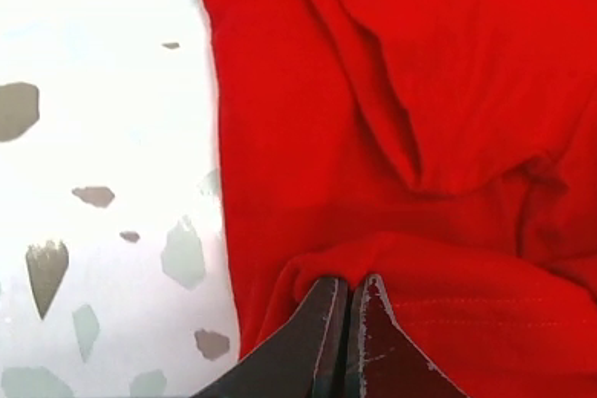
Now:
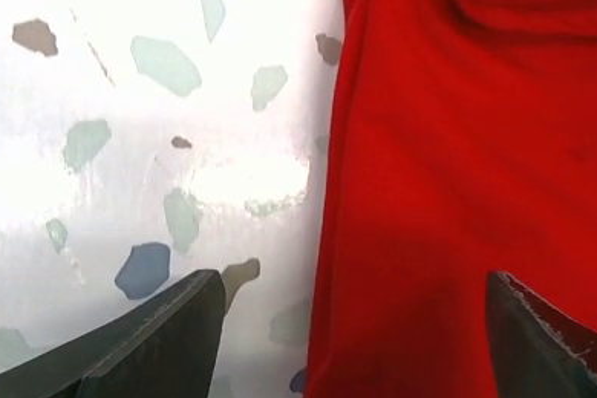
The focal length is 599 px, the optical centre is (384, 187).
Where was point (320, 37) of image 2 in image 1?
[199, 333]
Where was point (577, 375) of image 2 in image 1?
on the gripper
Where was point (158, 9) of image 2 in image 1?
[29, 338]
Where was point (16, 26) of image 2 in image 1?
out of view
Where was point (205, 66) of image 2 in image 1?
[80, 386]
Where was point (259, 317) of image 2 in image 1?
out of view
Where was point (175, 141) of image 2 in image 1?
out of view
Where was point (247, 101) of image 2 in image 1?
out of view
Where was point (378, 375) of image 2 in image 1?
out of view
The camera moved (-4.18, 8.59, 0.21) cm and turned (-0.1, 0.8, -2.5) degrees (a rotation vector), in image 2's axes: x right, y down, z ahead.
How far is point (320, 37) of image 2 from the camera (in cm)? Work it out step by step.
In image 1: (199, 333)
Lens distortion: small
Corrected for the turn = (199, 333) rotated by (0.1, -0.8, 2.5) degrees = (184, 324)
Parallax in y = 324 − 37 = 287 px
Pixels from centre = 324 − 187 = 137 px
Depth = (focal length × move down − pixels from centre × move ahead) / parallax = (599 × 8.59 − 137 × 0.21) / 287 = (5145.41 − 28.77) / 287 = 5116.64 / 287 = 17.8 cm
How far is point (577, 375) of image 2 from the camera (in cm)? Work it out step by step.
In image 1: it moves with the camera, so can't triangulate
Depth by eye ≈ 8.4 cm
